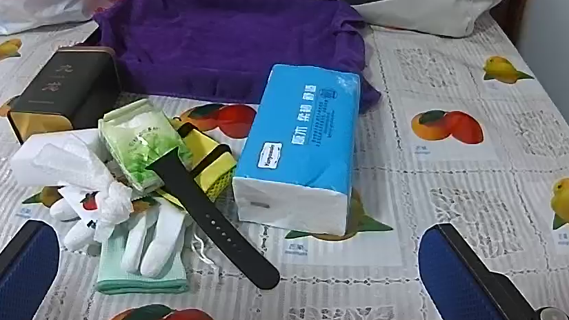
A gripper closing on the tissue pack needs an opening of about 9cm.
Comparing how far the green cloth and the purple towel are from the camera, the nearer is the green cloth.
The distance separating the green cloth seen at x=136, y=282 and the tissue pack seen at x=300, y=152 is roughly 16cm.
